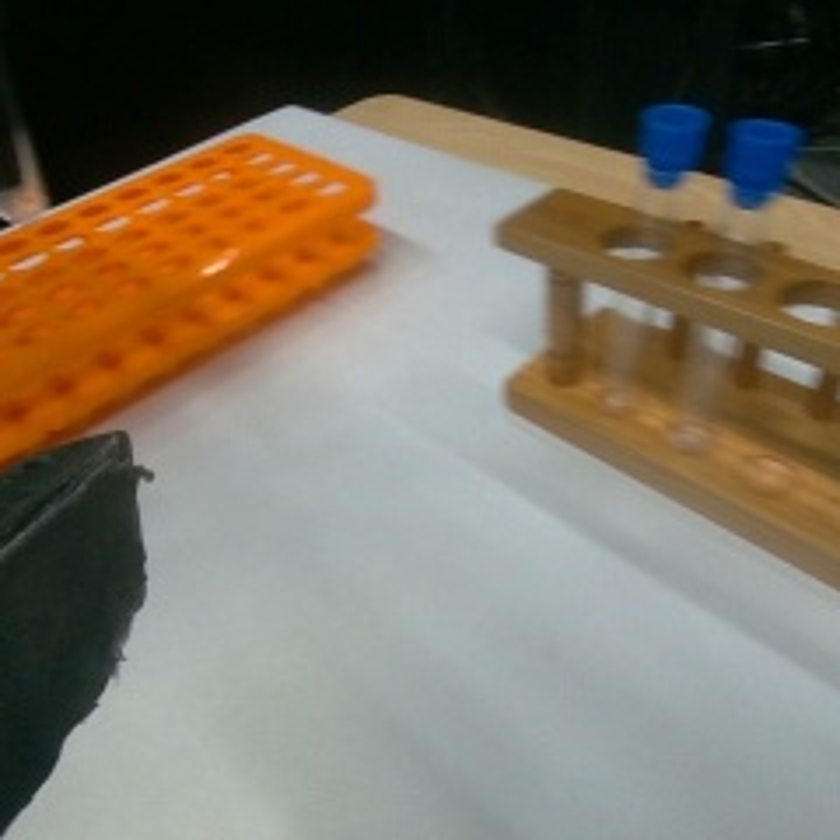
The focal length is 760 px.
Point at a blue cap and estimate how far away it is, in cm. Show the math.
Position in the image: (761, 138)
Endpoints: (756, 209), (767, 119)
Span in pixels = √((767 - 756)² + (209 - 119)²) = 91 px
Actual span ≈ 2.4 cm
Depth = focal length × actual span / span in pixels = 760 × 2.4 / 91 = 20.0 cm
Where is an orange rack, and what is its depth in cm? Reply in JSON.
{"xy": [75, 306], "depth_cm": 32.8}
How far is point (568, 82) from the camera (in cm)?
148.9
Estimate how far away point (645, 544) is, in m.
0.258
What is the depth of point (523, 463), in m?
0.293
